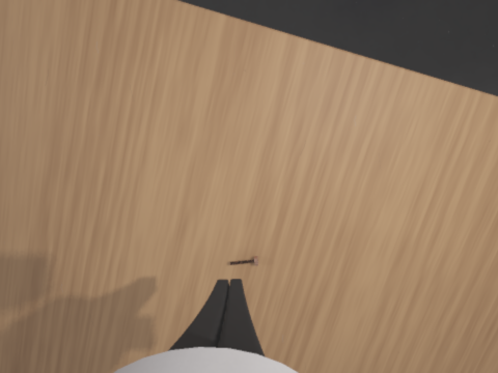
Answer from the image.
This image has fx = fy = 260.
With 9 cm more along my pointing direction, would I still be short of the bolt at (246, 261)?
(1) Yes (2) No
1
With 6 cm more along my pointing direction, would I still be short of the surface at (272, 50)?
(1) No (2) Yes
2
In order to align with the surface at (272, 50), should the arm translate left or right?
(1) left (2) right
2
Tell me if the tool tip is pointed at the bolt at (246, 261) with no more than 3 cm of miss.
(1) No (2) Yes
1
